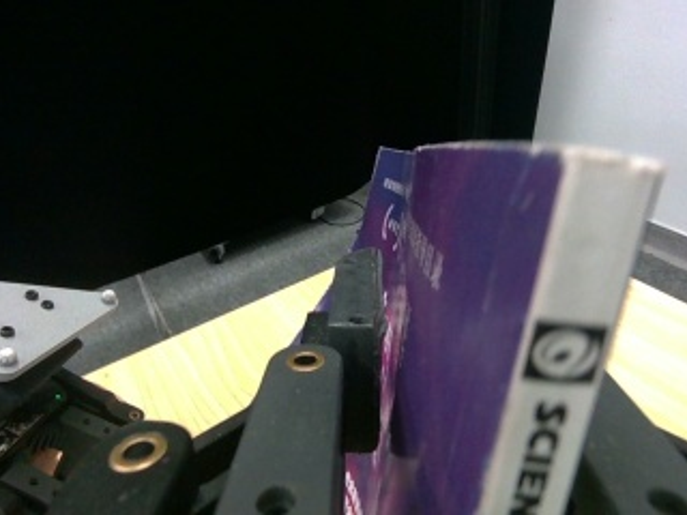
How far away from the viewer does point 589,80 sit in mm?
1400

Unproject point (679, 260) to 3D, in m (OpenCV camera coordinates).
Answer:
(1.014, 0.010, 1.346)

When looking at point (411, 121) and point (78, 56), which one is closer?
point (78, 56)

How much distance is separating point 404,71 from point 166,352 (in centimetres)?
132.3

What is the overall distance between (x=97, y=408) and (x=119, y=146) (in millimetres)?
1076

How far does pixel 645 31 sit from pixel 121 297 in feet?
5.614

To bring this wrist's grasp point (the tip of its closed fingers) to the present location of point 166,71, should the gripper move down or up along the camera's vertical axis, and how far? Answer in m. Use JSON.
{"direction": "up", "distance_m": 0.451}

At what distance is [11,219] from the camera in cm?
112.0

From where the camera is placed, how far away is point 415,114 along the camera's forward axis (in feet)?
5.276

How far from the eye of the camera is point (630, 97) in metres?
1.313

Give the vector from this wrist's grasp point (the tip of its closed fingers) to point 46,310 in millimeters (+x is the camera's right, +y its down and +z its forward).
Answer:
(-141, 16, 92)

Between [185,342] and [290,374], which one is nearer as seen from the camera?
[290,374]

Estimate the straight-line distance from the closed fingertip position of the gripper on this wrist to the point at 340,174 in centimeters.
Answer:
150.6

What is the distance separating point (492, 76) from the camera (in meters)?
1.376

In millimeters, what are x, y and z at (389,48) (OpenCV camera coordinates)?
(143, -642, 1421)

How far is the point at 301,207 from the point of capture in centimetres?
156.9

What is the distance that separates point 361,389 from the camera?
0.269 feet

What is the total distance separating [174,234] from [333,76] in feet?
2.154

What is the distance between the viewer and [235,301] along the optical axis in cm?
140.8

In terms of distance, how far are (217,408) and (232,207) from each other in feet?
3.716

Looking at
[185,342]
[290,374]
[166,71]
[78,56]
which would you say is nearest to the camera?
[290,374]

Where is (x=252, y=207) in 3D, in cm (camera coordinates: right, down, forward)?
(-28.1, -15.7, 146.6)

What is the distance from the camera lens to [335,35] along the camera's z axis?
1.313 m

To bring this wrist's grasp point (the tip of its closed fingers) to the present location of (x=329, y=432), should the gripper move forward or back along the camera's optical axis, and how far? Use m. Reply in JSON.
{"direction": "back", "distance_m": 0.054}

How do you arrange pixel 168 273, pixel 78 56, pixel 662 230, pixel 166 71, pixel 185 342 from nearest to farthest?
pixel 185 342
pixel 78 56
pixel 166 71
pixel 662 230
pixel 168 273

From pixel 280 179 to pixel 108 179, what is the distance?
0.481m
